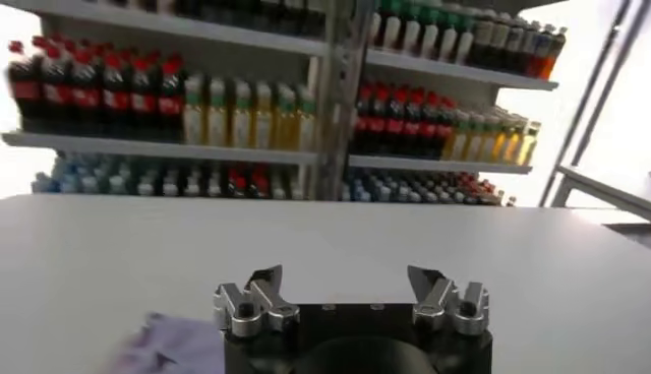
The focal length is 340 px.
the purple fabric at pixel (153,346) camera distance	12.3 inches
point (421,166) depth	51.7 inches
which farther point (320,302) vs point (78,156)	Point (78,156)
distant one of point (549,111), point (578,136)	Point (578,136)
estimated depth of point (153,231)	18.8 inches
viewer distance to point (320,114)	44.5 inches
